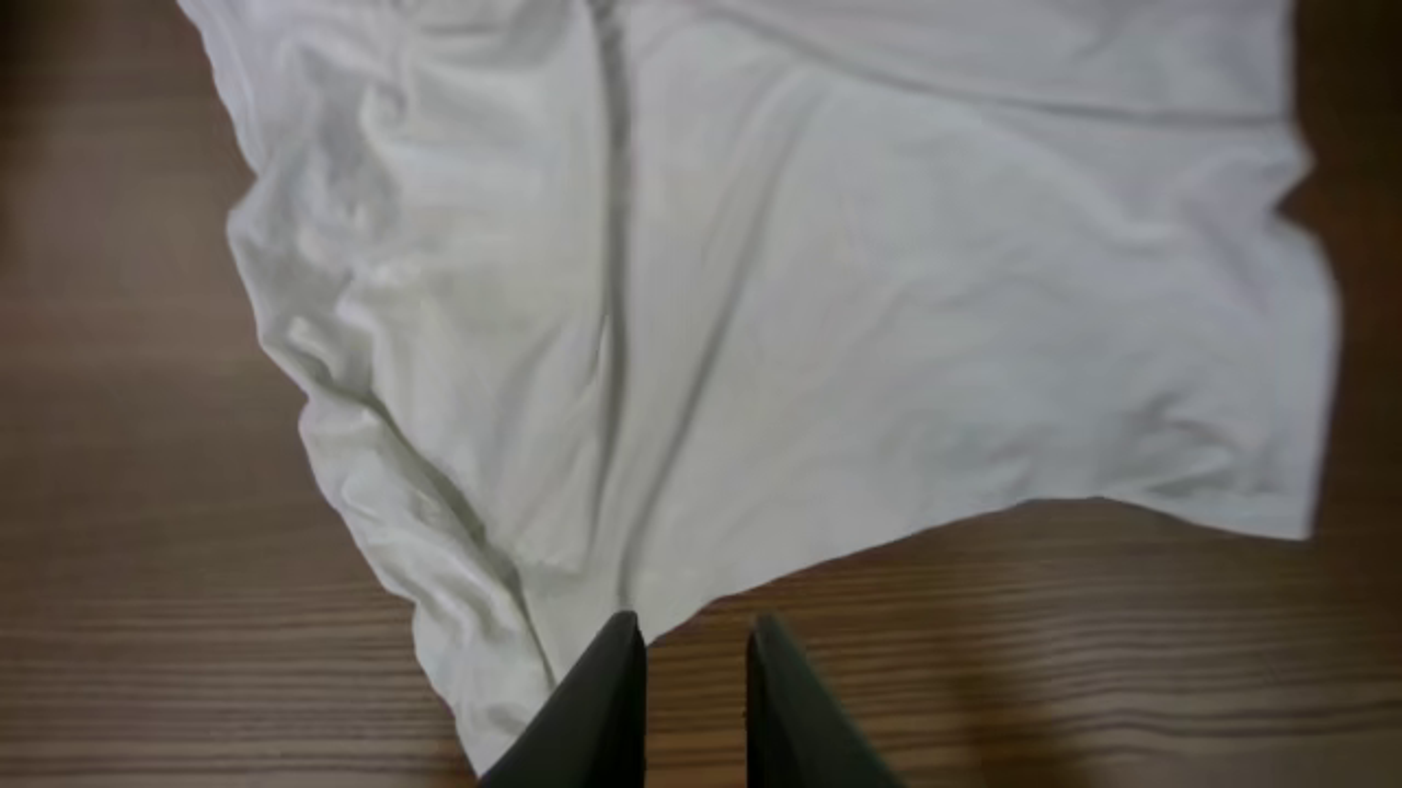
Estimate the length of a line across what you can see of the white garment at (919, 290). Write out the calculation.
Actual size: about 57.5 cm
Opposite edges: (306, 388), (1294, 231)
Size in pixels = sqrt((1294 - 306)^2 + (388 - 231)^2) = 1000 px
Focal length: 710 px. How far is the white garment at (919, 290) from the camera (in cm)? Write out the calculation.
Depth = focal length * actual size / size in pixels = 710 * 57.5 / 1000 = 40.8 cm
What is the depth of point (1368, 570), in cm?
45.9
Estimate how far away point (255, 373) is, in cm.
37.0
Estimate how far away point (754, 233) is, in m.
0.390
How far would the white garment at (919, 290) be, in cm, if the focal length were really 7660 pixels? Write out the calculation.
Depth = focal length * actual size / size in pixels = 7660 * 57.5 / 1000 = 440.4 cm
